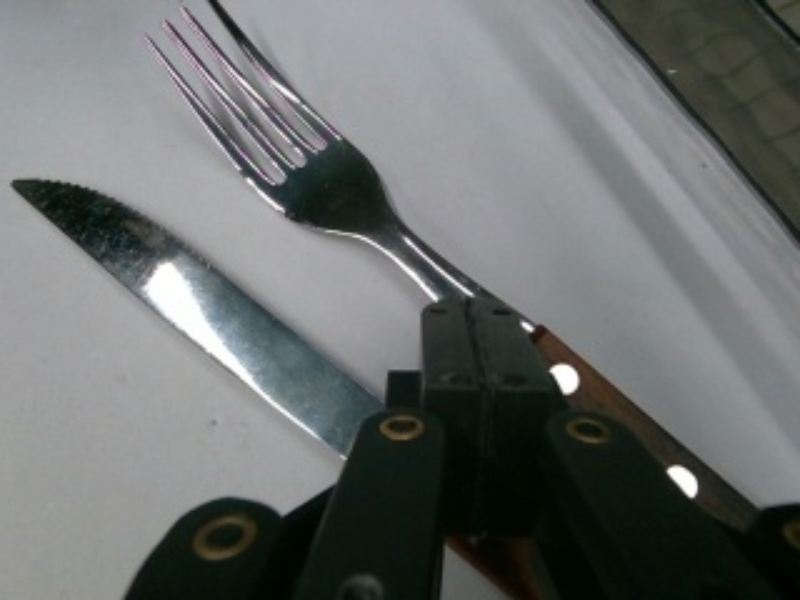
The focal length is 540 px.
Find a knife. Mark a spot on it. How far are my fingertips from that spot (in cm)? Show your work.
Where the fingertips would meet: pixel (452, 341), depth ~ 11.2 cm
Knife: pixel (198, 301), depth ~ 11.7 cm
Ahead = object depth - fingertip depth = 11.7 - 11.2 = 0.5 cm
Right of the fingertips ~ -5.4 cm
Down from the fingertips ~ -0.8 cm
Straight-line distance = sqrt(ahead**2 + right**2 + down**2) = sqrt(0.5**2 + (-5.4)**2 + (-0.8)**2) = 5.5 cm
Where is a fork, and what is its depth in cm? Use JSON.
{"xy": [301, 166], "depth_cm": 12.8}
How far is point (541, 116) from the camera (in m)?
0.133
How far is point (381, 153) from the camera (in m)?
0.130
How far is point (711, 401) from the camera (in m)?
0.109
